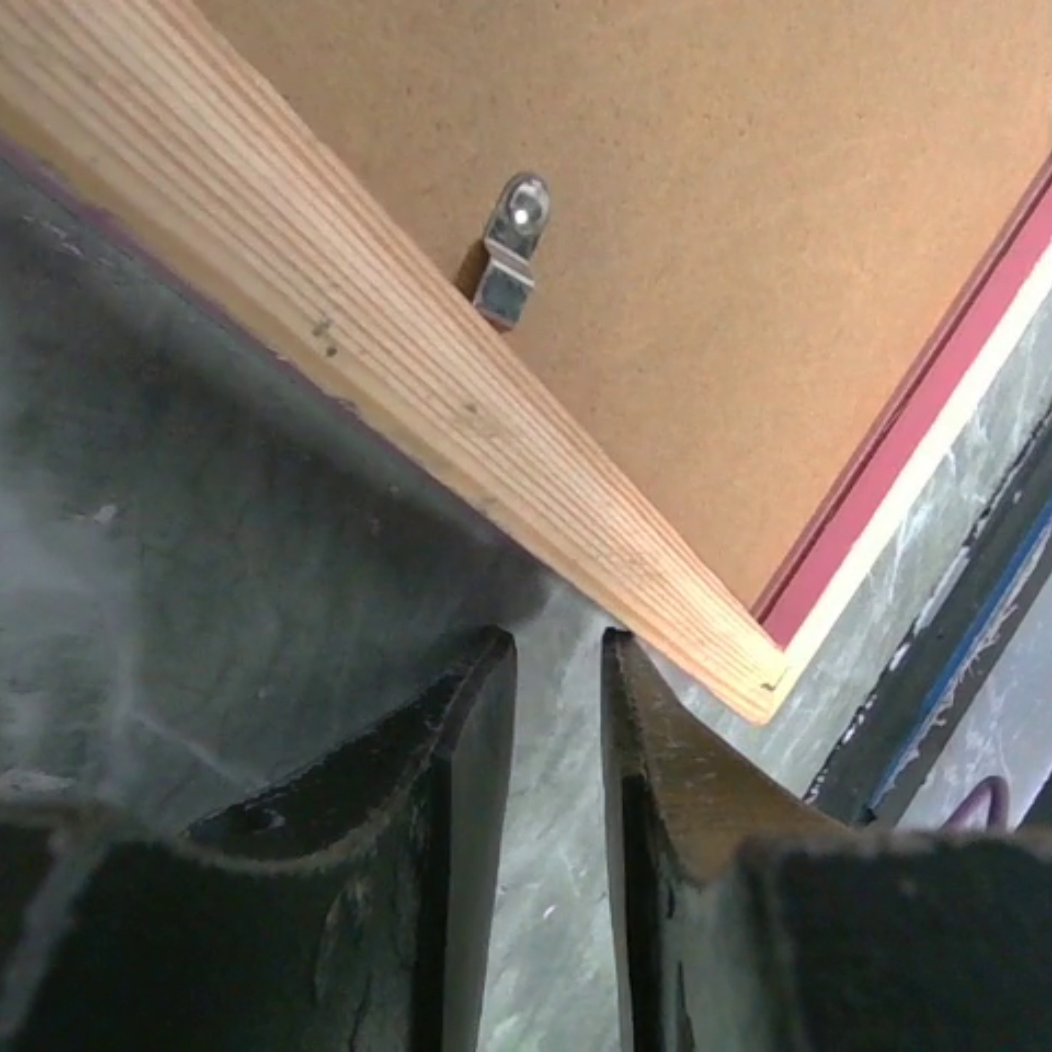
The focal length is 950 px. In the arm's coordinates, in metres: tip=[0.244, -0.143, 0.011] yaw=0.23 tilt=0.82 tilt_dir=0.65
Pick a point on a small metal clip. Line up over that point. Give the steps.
Small metal clip: at (520, 218)
Going straight down, the gripper lands at: (521, 620)
Gap right in the picture ≈ -0.001 m
Gap up in the picture ≈ 0.066 m
Picture right, in the arm's axes = (cos(yaw), sin(yaw)) = (cos(0.23), sin(0.23)) = (0.974, 0.228)
Picture up, in the arm's axes = (-sin(yaw), cos(yaw)) = (-0.228, 0.974)
Move = gap right * picture right + gap up * picture up = -0.001 * (0.974, 0.228) + 0.066 * (-0.228, 0.974) = (-0.016, 0.064) m
New position = tip + move = (0.244, -0.143) + (-0.016, 0.064) = (0.228, -0.079) m
Distance to move = sqrt((-0.016)^2 + 0.064^2) = 0.066 m
Already lined up (within 0.02 m)? 0.066 >= 0.02, so no
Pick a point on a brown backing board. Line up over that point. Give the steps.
Brown backing board: at (783, 152)
Going straight down, the gripper lands at: (521, 620)
Gap right in the picture ≈ 0.053 m
Gap up in the picture ≈ 0.066 m
Picture right, in the arm's axes = (cos(yaw), sin(yaw)) = (cos(0.23), sin(0.23)) = (0.974, 0.228)
Picture up, in the arm's axes = (-sin(yaw), cos(yaw)) = (-0.228, 0.974)
Move = gap right * picture right + gap up * picture up = 0.053 * (0.974, 0.228) + 0.066 * (-0.228, 0.974) = (0.037, 0.076) m
New position = tip + move = (0.244, -0.143) + (0.037, 0.076) = (0.281, -0.067) m
Distance to move = sqrt(0.037^2 + 0.076^2) = 0.085 m
Already lined up (within 0.02 m)? 0.085 >= 0.02, so no
